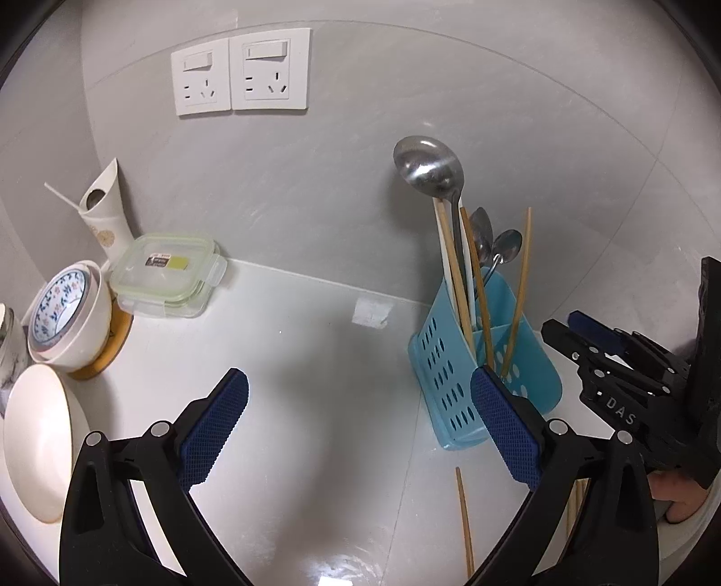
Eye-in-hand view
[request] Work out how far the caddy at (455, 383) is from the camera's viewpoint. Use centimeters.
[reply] 24.0 centimeters, roughly.
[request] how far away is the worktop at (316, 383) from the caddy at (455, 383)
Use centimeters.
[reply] Somewhere around 15.8 centimeters.
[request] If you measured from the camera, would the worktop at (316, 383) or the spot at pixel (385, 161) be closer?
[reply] The spot at pixel (385, 161) is nearer the lens.
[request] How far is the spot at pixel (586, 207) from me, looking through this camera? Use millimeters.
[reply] Depth: 219 millimeters.
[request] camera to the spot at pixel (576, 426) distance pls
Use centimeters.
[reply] Maybe 28.6 centimeters.
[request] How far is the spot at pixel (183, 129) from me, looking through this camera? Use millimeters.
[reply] Depth: 247 millimeters.
